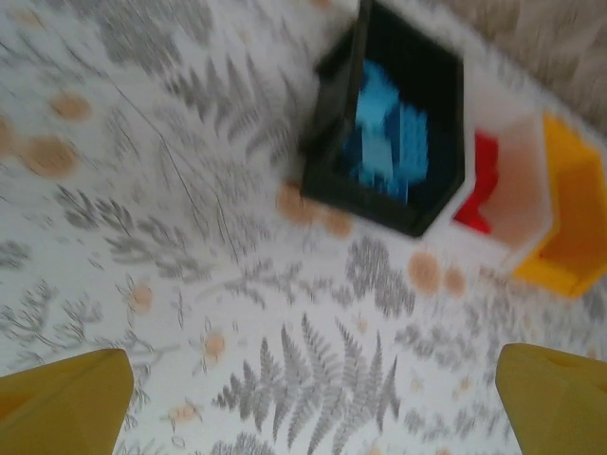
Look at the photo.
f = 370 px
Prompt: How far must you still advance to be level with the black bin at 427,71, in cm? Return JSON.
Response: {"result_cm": 32.4}

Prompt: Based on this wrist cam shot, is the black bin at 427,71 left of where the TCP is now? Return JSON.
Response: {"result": false}

